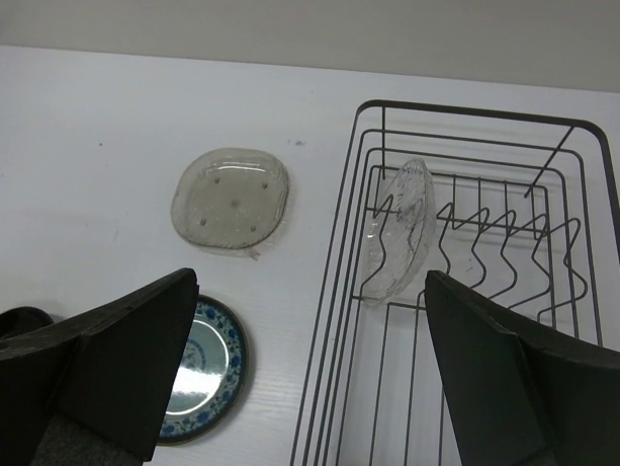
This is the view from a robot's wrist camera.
Q: Determine whether the spot at (310, 190) or the spot at (553, 334) is closer to the camera. Answer in a sentence.
A: Between the spot at (553, 334) and the spot at (310, 190), the nearer to the camera turns out to be the spot at (553, 334).
Q: Find the depth of the spot at (521, 383). Measure in millimetres. Answer in a sentence.
A: The spot at (521, 383) sits 74 millimetres from the camera.
Q: Looking at this photo, is the spot at (308, 37) or the spot at (82, 323) farther from where the picture was taken? Answer in a sentence.
A: Of the spot at (308, 37) and the spot at (82, 323), the more distant from the viewpoint is the spot at (308, 37).
Q: Say which is nearer to the lens: the spot at (137, 424) or the spot at (170, 202). Answer in a sentence.
A: The nearer to the camera, of the spot at (137, 424) and the spot at (170, 202), is the spot at (137, 424).
Q: Between the spot at (553, 334) and the spot at (82, 323), what's the distance (millimetres)? Answer in a sentence.
A: Taking depth into account, the spot at (553, 334) and the spot at (82, 323) are 106 millimetres apart.
Q: Measure the spot at (521, 383) to the spot at (308, 37), straight line. Measure in millimetres. Answer in a sentence.
A: The direct distance between the spot at (521, 383) and the spot at (308, 37) works out to 575 millimetres.
